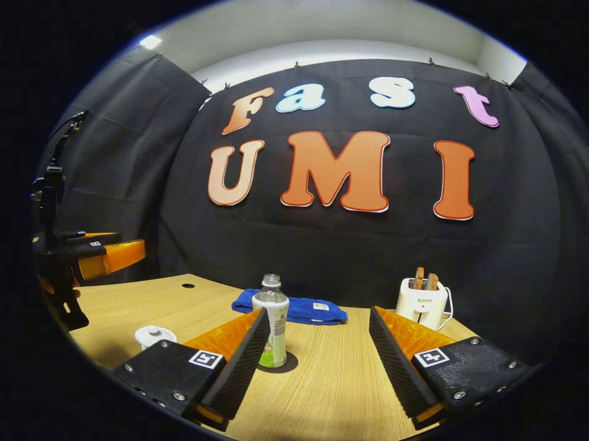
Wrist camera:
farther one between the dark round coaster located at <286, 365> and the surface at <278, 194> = The surface at <278, 194>.
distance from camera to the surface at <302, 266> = 63.6 cm.
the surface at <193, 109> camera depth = 103.9 cm.
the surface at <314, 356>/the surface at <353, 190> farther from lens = The surface at <353, 190>.
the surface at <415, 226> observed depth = 49.6 cm.
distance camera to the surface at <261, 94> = 85.6 cm.
